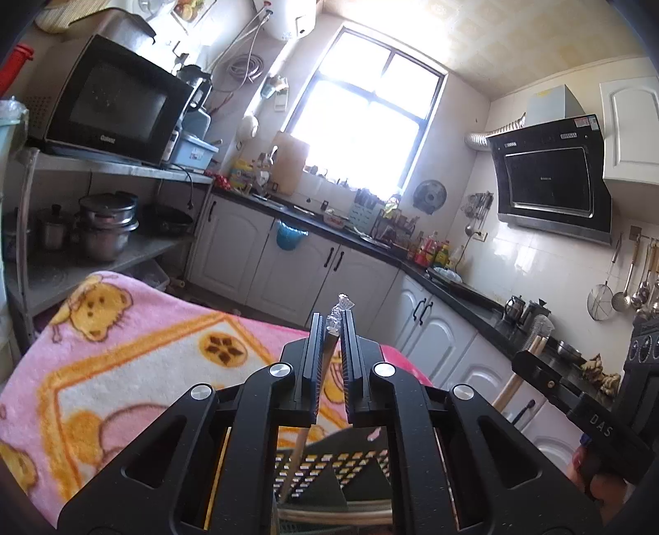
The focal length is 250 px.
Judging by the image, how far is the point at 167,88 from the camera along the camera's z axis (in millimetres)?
457

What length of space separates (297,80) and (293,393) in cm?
227.7

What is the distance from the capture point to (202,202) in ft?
4.312

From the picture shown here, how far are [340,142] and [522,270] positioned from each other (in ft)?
5.523

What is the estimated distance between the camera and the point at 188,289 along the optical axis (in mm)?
1422

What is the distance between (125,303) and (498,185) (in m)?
1.918

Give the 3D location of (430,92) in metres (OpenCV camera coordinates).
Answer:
(0.997, -1.678, 1.943)

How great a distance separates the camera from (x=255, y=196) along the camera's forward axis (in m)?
1.539

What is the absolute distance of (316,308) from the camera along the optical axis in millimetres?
1578

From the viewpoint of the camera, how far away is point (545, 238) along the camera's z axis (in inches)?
41.67

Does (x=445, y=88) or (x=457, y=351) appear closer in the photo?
(x=457, y=351)

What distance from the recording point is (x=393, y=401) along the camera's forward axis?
0.063 m

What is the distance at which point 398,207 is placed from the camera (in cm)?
200.5

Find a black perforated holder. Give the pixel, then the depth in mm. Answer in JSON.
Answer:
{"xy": [329, 468], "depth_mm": 164}

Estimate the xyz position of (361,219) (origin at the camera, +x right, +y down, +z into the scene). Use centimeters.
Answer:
(26.0, -34.5, 200.1)

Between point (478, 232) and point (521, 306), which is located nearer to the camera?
point (521, 306)

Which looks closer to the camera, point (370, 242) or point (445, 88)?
point (370, 242)

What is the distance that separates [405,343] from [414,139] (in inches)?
70.00
